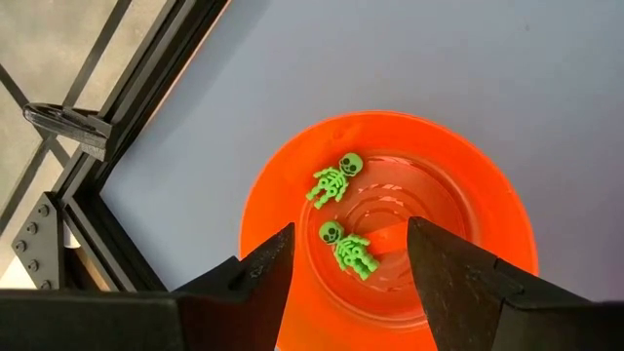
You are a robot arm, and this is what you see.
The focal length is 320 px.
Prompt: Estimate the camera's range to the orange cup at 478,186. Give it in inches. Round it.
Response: 5 inches

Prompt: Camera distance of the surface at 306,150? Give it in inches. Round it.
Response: 6 inches

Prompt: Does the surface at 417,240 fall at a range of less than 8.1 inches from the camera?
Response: yep

